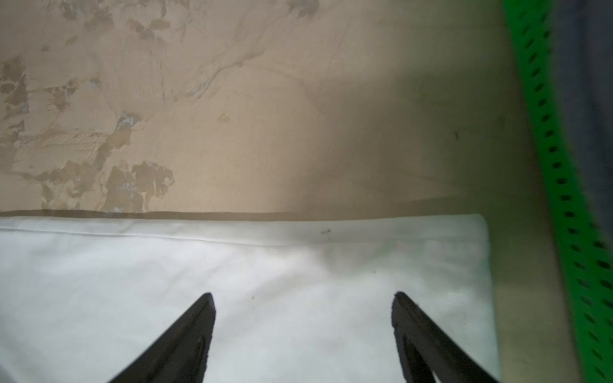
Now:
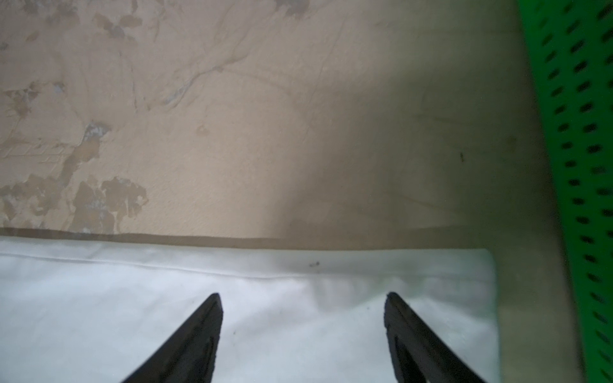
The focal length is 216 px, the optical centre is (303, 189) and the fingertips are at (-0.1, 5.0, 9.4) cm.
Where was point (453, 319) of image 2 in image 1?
[451, 278]
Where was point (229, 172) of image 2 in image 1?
[248, 154]
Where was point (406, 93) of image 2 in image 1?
[406, 81]
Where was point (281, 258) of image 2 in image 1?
[296, 228]
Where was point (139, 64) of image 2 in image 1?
[167, 62]
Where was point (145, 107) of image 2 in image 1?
[172, 98]
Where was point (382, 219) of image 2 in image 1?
[386, 191]
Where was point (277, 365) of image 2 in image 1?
[292, 325]
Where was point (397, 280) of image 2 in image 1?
[401, 244]
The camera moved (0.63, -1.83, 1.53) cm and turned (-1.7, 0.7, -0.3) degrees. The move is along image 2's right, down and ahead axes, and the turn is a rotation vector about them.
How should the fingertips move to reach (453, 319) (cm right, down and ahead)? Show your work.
Match in image 1: (451, 278)
Lens distortion: small
Corrected for the turn = (451, 278) rotated by (1.7, -0.7, 0.3) degrees = (445, 271)
Shift in y = 271 - 319 = -48 px
Pixels from centre = 271 - 189 = 82 px
Depth = (focal length * move down - pixels from centre * move ahead) / shift = (216 * (-1.83) - 82 * 1.53) / (-48) = (-395.28 - 125.46) / (-48) = -520.74 / (-48) = 10.8 cm
Right of the camera ≈ 7.5 cm
Down from the camera ≈ 6.1 cm
From the fingertips = (right, down, depth) - fingertips = (7.5, 6.1, 10.8) - (-0.1, 5.0, 9.4) = (7.6, 1.1, 1.4) cm
Between the fingers? no
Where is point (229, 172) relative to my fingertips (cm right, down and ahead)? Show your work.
Match in image 1: (248, 154)
Lens distortion: small
Corrected for the turn = (248, 154) rotated by (1.7, -0.7, 0.3) degrees = (245, 147)
Shift in y = 147 - 172 = -25 px
Pixels from centre = 147 - 189 = -42 px
Depth = (focal length * move down - pixels from centre * move ahead) / shift = (216 * (-1.83) - (-42) * 1.53) / (-25) = (-395.28 - (-64.26)) / (-25) = -331.02 / (-25) = 13.2 cm
Right of the camera = (x - centre x) * depth / focal length = (229 - 303) * 13.2 / 216 = -4.5 cm
Down from the camera = (y - centre y) * depth / focal length = (172 - 189) * 13.2 / 216 = -1.0 cm
From the fingertips = (right, down, depth) - fingertips = (-4.5, -1.0, 13.2) - (-0.1, 5.0, 9.4) = (-4.4, -6.0, 3.8) cm
Between the fingers? no
